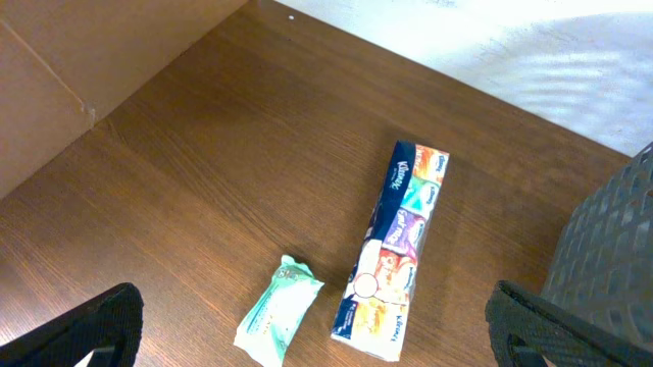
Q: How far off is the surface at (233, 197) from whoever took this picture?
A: ~485 mm
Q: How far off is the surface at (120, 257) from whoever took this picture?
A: ~446 mm
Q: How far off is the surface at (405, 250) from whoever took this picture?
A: ~382 mm
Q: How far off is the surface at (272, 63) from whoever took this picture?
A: ~611 mm
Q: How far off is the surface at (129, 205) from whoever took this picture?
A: ~482 mm
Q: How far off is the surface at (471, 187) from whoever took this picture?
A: ~486 mm
